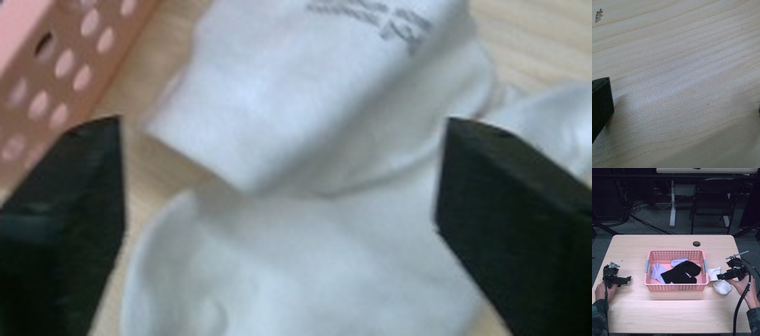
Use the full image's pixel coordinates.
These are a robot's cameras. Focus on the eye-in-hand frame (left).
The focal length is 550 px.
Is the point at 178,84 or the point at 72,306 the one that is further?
the point at 178,84

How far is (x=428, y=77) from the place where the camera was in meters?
0.187

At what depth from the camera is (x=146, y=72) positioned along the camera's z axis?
0.198 m

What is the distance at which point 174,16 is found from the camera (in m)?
0.201

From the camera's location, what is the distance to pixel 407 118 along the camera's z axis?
18.9 centimetres

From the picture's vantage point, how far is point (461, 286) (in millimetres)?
185

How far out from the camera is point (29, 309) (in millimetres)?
67

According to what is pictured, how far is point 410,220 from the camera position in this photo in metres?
0.188

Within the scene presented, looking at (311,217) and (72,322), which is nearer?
(72,322)

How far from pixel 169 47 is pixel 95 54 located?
1.30 inches

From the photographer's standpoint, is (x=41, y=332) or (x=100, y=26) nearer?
(x=41, y=332)

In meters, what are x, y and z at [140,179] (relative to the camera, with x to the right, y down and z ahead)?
(-0.055, 0.004, 0.192)

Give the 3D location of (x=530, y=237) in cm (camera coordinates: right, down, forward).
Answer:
(3.1, 0.9, 7.9)

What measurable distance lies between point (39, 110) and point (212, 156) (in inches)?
2.13

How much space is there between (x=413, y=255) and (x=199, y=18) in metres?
0.112

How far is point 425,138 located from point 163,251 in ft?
0.316

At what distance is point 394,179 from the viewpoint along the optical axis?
0.191m

